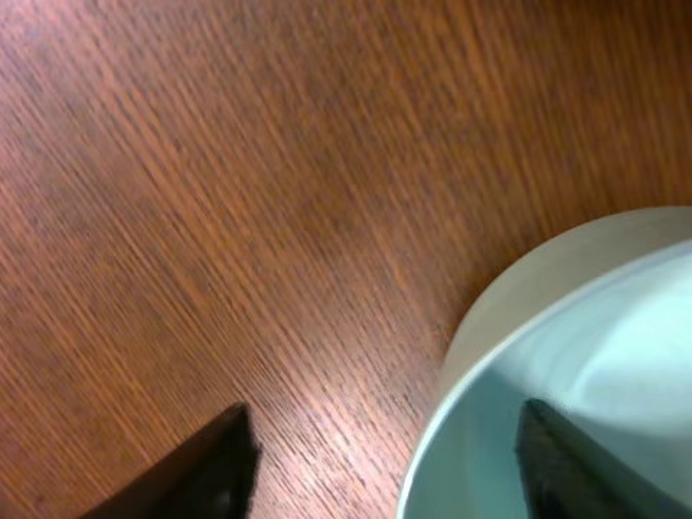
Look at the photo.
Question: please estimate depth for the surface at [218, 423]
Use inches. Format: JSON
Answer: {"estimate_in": 3.3}

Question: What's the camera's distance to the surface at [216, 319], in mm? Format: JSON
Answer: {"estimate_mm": 128}

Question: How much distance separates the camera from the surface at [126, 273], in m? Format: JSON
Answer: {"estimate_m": 0.127}

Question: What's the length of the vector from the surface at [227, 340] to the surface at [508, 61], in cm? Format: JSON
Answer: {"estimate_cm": 9.8}

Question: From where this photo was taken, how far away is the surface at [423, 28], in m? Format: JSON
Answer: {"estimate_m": 0.095}

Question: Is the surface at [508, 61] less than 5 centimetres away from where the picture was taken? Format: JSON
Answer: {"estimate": false}

